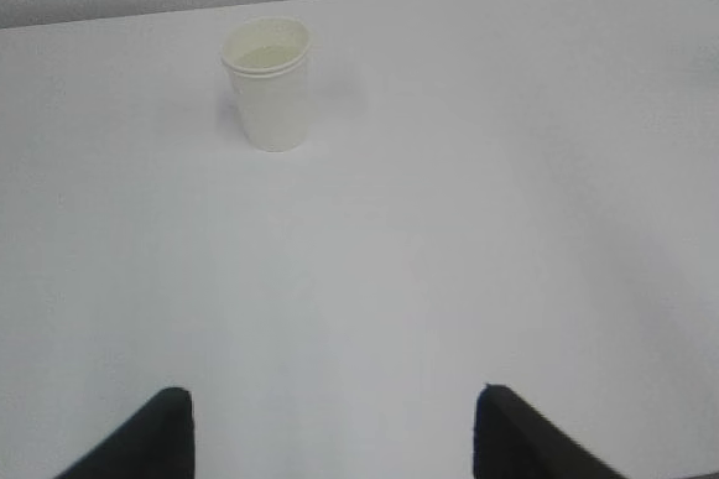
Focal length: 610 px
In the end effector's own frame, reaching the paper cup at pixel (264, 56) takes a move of 5.3 cm to the left, 5.8 cm up and 43.0 cm forward.
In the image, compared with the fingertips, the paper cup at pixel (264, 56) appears higher.
